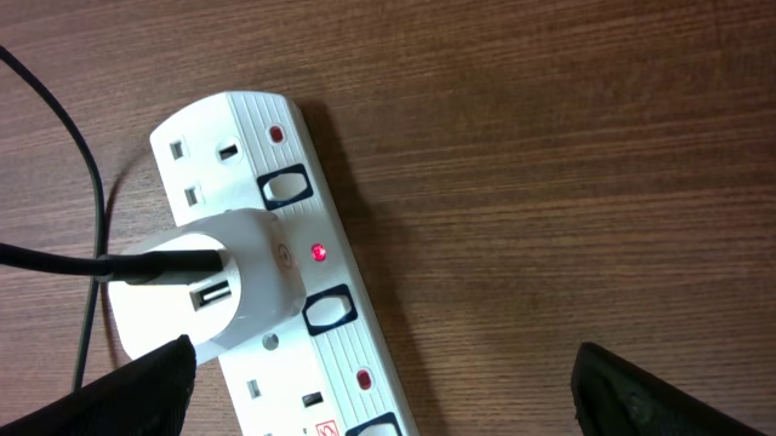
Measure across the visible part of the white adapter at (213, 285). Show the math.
True size ≈ 6.4 cm
Edge pixels: (116, 322), (291, 257)
Size in pixels = √((291 - 116)² + (322 - 257)²) = 187 px
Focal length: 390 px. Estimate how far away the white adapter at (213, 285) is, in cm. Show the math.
Depth = focal length · true size / size in pixels = 390 · 6.4 / 187 = 13.3 cm
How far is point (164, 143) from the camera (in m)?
0.175
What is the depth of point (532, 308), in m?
0.163
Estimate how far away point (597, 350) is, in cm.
8.7
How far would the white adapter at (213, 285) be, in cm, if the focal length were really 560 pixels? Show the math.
Depth = focal length · true size / size in pixels = 560 · 6.4 / 187 = 19.2 cm
